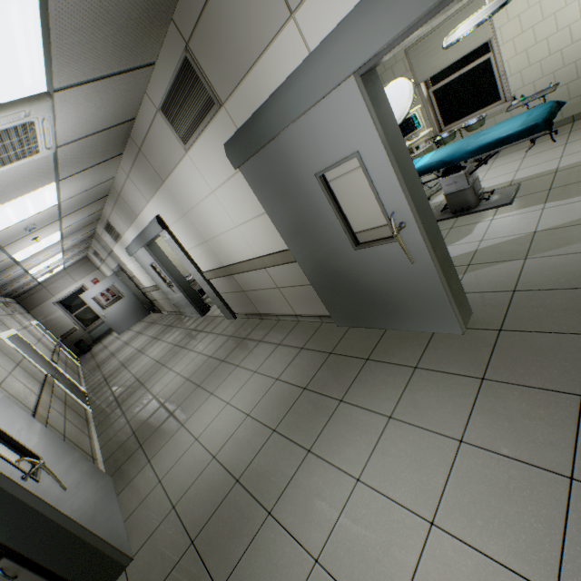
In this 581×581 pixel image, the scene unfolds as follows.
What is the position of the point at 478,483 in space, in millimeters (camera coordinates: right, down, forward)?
(1030, 1055, 1589)

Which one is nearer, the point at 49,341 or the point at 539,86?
the point at 539,86

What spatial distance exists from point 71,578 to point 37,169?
12.6ft

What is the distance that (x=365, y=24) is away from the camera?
4.91ft

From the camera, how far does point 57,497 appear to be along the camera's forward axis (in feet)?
7.41

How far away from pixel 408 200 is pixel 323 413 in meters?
1.89

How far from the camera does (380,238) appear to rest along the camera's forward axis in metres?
2.42

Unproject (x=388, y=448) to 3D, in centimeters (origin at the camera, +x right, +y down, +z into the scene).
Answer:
(68, 109, 202)

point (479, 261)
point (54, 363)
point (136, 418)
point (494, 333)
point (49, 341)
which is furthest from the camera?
point (49, 341)

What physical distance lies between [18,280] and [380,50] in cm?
1100

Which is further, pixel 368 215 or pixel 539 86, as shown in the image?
pixel 539 86

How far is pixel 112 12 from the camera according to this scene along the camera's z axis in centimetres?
192

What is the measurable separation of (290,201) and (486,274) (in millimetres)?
2085

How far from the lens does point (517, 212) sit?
351 cm

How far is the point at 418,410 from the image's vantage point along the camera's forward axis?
2121 millimetres

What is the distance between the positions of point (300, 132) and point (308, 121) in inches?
4.3

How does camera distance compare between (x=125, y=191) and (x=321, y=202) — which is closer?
(x=321, y=202)

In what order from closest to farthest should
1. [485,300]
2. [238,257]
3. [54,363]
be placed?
[485,300], [238,257], [54,363]

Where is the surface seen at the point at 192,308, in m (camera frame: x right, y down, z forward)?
(-2.43, 0.44, 7.22)

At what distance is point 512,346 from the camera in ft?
7.02

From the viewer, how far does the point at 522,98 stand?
15.2ft

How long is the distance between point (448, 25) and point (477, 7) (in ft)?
1.39

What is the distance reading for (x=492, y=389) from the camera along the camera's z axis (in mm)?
1959
